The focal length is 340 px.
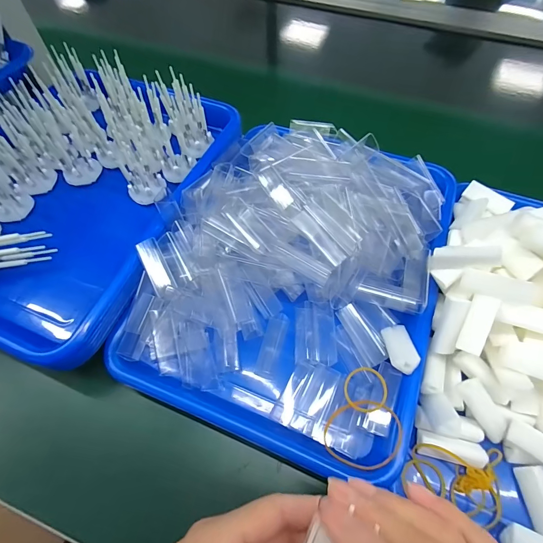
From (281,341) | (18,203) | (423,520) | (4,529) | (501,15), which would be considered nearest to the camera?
(423,520)

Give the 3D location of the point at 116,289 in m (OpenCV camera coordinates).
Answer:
(-0.131, 0.015, 0.285)

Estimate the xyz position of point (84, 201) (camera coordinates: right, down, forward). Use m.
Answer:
(-0.203, -0.075, 0.365)

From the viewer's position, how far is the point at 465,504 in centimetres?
25.0

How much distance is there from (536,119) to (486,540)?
8.600 ft

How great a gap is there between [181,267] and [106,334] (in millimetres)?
83

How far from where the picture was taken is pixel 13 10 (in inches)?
15.75

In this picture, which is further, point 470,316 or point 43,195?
point 43,195

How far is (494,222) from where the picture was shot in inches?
11.14

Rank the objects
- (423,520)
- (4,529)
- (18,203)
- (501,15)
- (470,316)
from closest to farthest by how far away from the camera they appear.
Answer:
(423,520)
(470,316)
(18,203)
(4,529)
(501,15)

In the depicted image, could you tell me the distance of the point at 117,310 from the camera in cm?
28.8

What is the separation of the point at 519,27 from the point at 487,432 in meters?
1.428

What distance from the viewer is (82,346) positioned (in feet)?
0.871

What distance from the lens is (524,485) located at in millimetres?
244

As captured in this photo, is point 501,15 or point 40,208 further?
point 501,15

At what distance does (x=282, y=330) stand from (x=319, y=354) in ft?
0.128

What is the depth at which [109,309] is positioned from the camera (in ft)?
0.924

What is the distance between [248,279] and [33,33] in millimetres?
436

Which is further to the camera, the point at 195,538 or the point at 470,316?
the point at 470,316

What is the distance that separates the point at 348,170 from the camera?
318 millimetres

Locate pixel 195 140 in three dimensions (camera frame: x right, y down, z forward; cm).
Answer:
(-8.3, -14.5, 37.1)

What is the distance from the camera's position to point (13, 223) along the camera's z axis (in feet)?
1.121

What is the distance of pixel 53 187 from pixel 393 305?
1.237 feet
